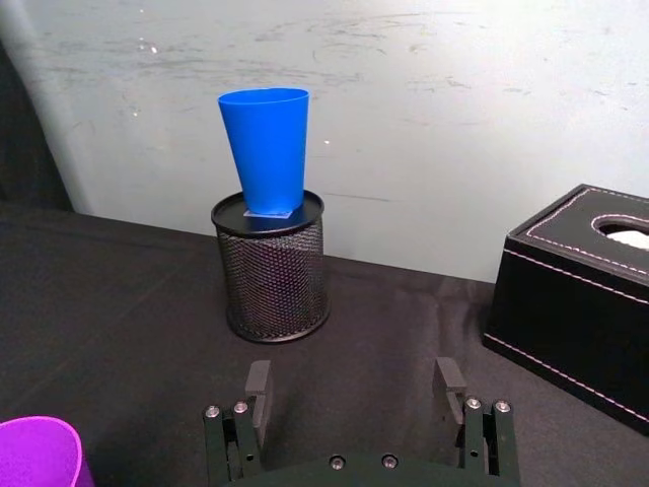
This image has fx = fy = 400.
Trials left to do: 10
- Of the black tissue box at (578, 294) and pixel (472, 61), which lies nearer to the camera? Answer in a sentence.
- The closer one is the black tissue box at (578, 294).
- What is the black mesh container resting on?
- The dark cloth-covered surface
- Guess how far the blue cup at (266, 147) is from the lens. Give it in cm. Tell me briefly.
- Estimated at 26.5 cm.
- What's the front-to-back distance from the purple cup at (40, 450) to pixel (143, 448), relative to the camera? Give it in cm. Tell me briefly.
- 6.9 cm behind.
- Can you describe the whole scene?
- A robot gripper with two open fingers faces a surface covered in dark cloth, with a scuffed pale wall behind it. A blue cup sits on an upturned black mesh holder, and a black tissue box with light stitching is on the right. Part of a purple cup shows in the lower left corner.
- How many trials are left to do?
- 10 trials
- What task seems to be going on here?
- The robot seems to be picking up, placing or stacking cups.
